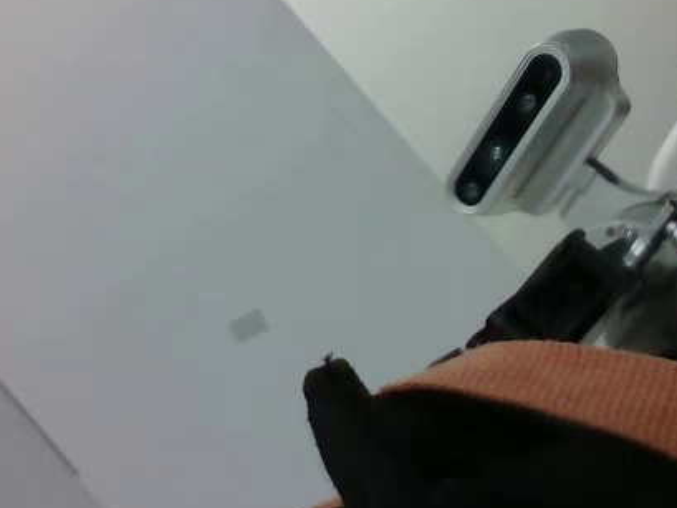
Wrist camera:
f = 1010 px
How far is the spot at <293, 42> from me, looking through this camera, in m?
0.841 meters.
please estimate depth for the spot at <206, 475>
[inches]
33.4 inches.
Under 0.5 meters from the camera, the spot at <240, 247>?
No.
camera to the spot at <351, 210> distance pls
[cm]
83.7 centimeters.
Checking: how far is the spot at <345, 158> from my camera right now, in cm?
83.7 centimeters.
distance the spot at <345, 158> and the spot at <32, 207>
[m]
0.273 meters.
